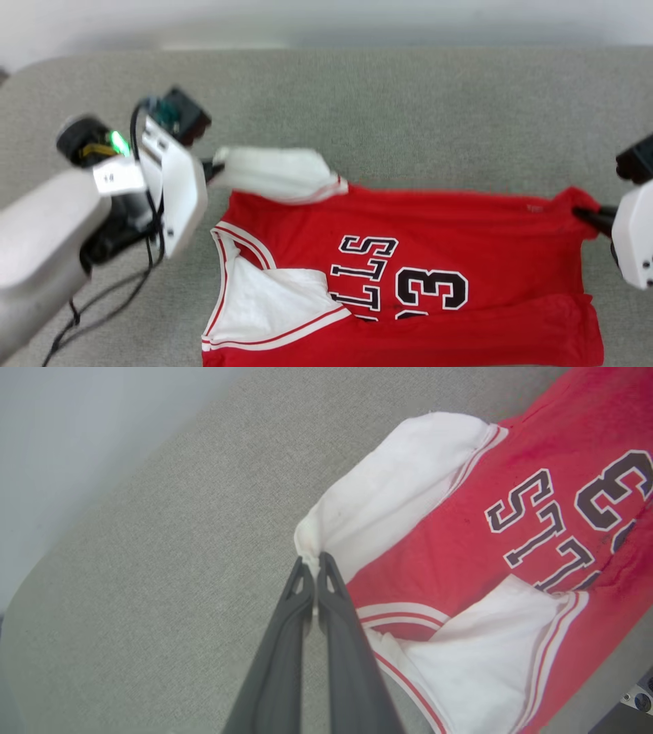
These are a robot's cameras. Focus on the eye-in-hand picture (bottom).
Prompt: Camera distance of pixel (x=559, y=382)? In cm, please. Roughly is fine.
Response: around 21 cm

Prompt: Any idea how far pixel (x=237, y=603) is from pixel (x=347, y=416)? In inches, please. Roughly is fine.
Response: around 9 in

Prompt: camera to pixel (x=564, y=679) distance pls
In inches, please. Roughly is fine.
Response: around 7 in

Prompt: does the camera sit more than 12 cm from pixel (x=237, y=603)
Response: yes

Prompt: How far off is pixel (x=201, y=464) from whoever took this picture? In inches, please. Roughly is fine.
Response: around 11 in

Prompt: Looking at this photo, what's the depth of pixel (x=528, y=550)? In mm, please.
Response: around 208 mm

